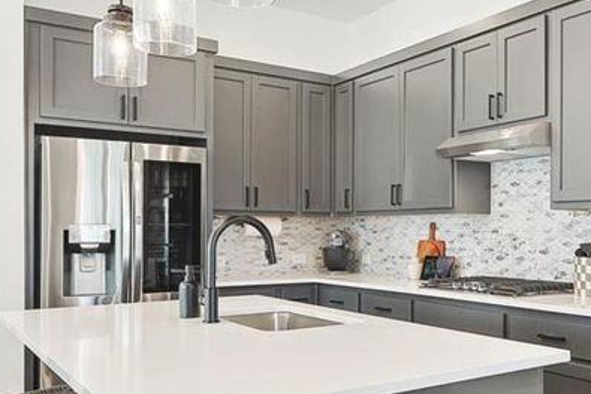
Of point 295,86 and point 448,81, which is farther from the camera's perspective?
point 295,86

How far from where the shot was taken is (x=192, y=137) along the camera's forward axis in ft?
14.9

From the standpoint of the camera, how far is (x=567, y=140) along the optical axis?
10.4 ft

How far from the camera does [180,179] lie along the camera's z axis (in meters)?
4.41

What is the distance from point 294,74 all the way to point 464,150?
1.76 m

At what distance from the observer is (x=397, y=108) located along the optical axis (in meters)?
4.53

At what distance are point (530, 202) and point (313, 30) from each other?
260 cm

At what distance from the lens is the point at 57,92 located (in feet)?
13.6

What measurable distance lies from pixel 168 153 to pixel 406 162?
1.50 meters

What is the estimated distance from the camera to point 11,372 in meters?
3.87

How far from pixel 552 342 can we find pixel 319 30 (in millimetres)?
3582

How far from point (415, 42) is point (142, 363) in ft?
12.3

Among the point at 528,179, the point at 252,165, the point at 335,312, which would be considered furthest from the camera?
the point at 252,165

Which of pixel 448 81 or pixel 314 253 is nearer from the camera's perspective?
pixel 448 81

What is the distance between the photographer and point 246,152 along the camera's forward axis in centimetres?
491

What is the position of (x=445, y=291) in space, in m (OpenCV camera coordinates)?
(0.83, 0.52, 3.59)

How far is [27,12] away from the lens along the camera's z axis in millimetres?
4109

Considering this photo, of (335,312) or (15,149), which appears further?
(15,149)

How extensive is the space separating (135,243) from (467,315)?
198 cm

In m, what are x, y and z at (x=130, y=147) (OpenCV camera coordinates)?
(-0.93, -0.28, 4.21)

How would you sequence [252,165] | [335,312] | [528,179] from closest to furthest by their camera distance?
[335,312], [528,179], [252,165]

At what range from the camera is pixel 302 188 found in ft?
16.8

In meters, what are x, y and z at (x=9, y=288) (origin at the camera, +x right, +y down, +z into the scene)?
(-1.47, 0.49, 3.89)
